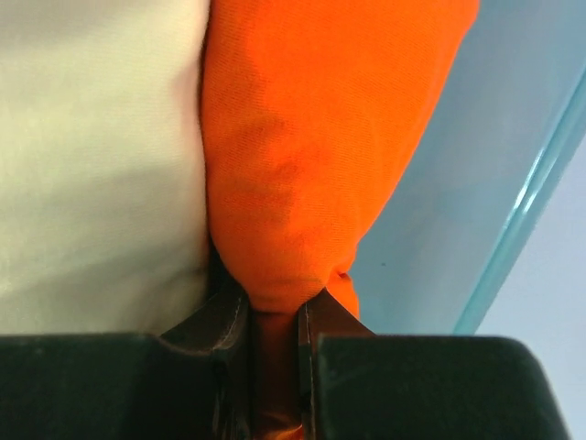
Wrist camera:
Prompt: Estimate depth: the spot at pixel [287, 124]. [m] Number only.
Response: 0.092

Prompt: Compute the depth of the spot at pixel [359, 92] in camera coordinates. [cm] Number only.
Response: 9.5

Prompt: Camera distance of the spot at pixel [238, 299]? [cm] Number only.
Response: 10.1

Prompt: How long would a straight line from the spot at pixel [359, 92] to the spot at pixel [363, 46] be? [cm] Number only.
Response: 1.1

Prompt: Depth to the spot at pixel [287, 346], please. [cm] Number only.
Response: 10.2

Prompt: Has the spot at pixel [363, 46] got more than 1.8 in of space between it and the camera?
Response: Yes.

